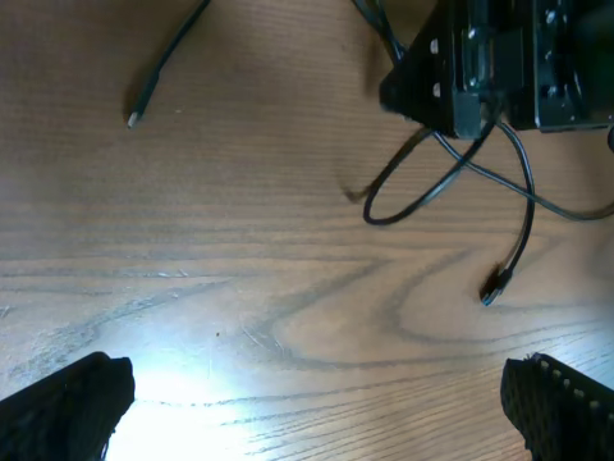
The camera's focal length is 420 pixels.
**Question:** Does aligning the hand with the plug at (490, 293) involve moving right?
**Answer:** Yes

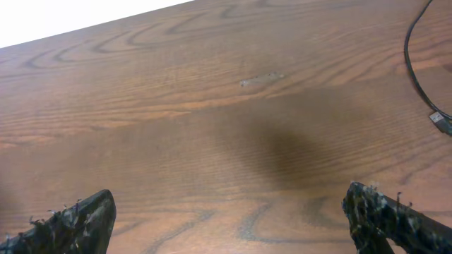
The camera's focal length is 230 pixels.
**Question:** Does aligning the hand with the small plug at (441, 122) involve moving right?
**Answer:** Yes

